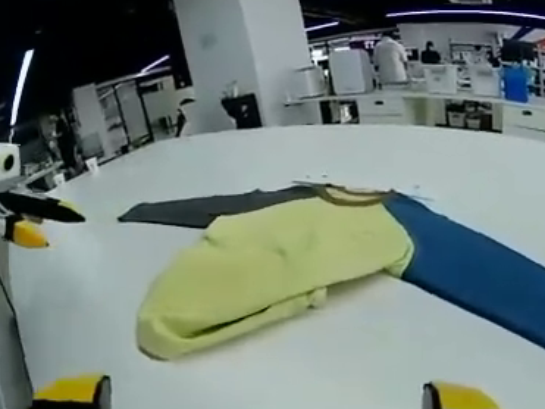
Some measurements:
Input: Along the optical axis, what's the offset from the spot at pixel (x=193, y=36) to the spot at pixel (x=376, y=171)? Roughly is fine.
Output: -2521 millimeters.
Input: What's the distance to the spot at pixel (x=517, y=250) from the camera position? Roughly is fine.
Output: 290 millimeters.
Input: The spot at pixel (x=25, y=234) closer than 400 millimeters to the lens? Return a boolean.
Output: True
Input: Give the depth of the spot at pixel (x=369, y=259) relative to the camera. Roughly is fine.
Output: 330 millimeters.
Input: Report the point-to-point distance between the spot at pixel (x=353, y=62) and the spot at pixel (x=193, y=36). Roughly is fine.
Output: 1924 millimeters.
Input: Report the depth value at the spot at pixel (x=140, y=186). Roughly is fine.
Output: 919 millimeters.
